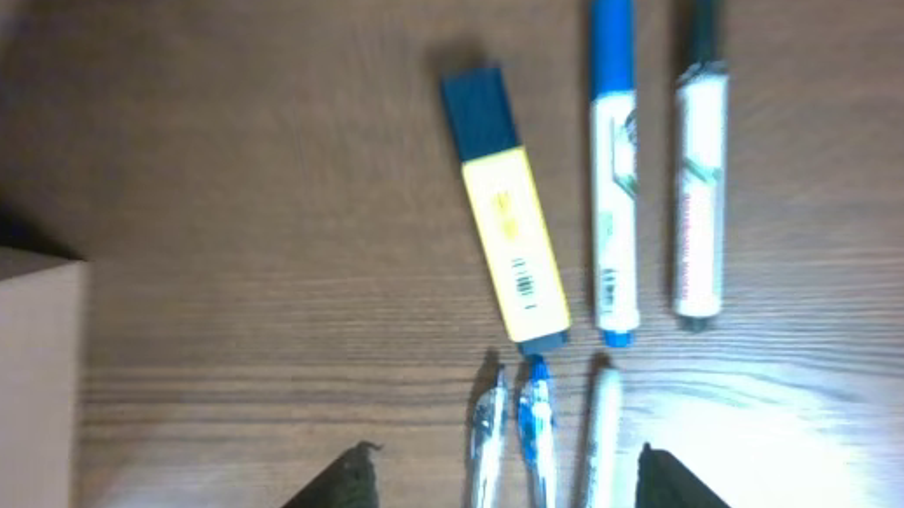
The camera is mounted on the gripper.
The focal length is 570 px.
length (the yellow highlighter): 113mm
